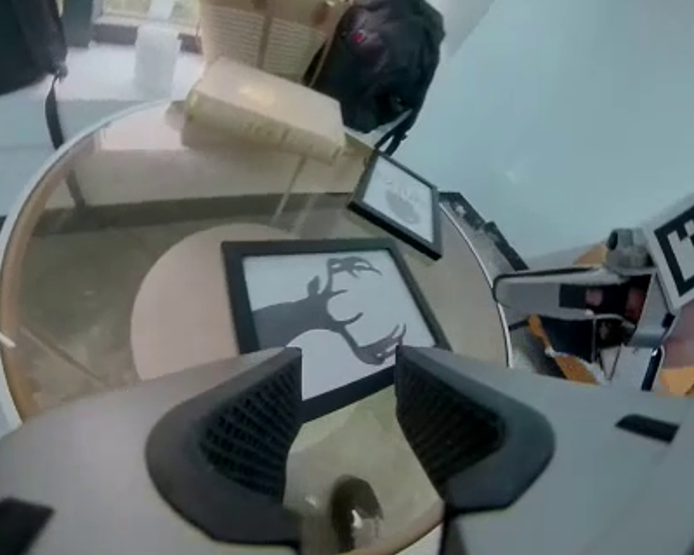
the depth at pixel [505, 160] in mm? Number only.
1440
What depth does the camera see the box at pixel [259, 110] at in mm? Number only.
298
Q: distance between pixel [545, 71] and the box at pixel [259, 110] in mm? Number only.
1380
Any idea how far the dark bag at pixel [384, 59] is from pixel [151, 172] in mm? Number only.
513
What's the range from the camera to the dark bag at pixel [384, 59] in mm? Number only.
444
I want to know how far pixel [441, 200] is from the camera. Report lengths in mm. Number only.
1629
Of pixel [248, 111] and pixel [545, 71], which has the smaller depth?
pixel [248, 111]
